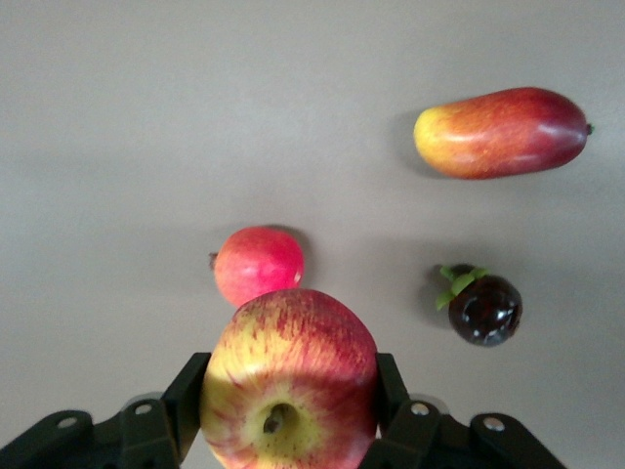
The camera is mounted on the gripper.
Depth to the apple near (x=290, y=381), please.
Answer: 12.4 centimeters
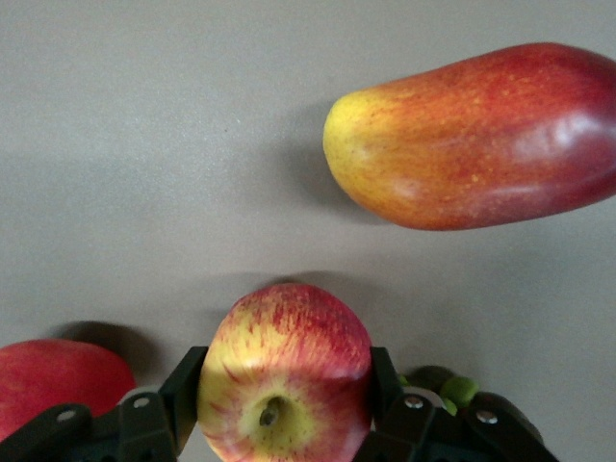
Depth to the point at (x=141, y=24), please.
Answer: 16.6 centimeters
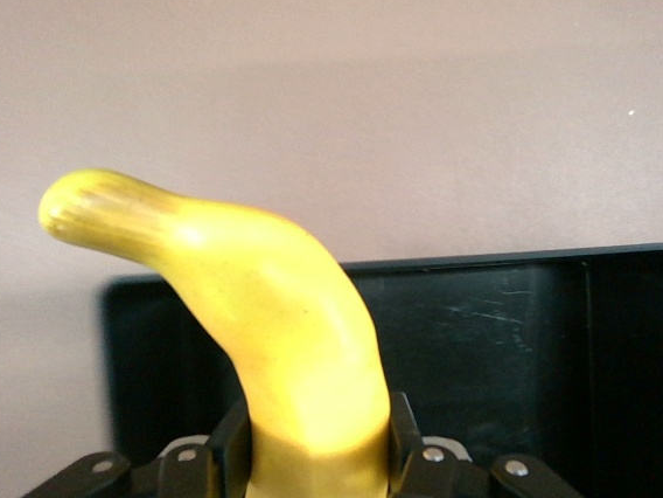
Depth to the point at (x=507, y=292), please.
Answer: 32.4 centimeters
